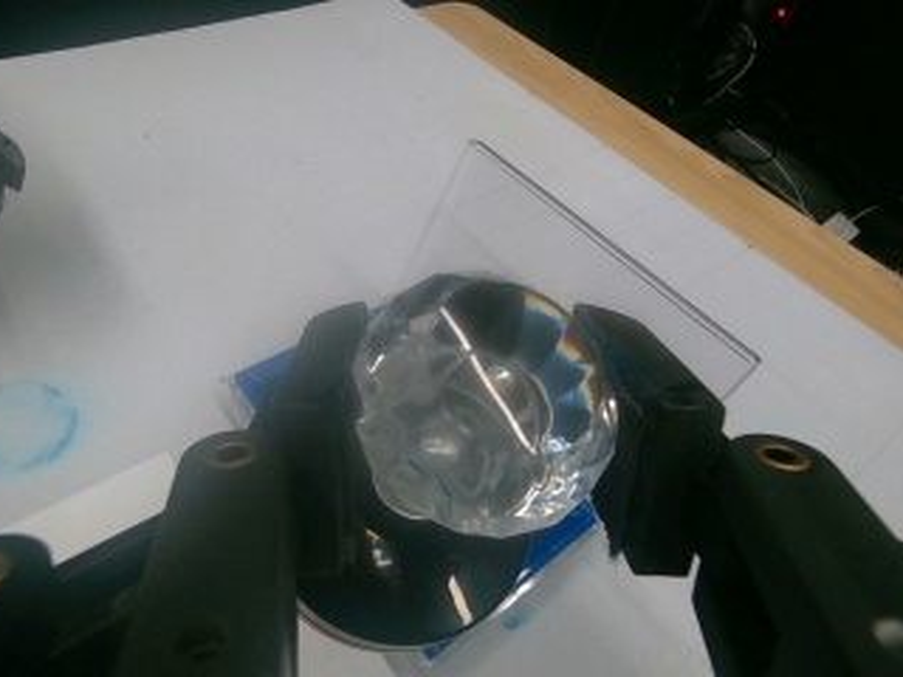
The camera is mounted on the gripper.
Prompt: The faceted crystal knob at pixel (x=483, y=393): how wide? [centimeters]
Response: 3.4cm

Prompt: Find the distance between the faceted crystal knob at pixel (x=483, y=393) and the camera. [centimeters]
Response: 8.2cm

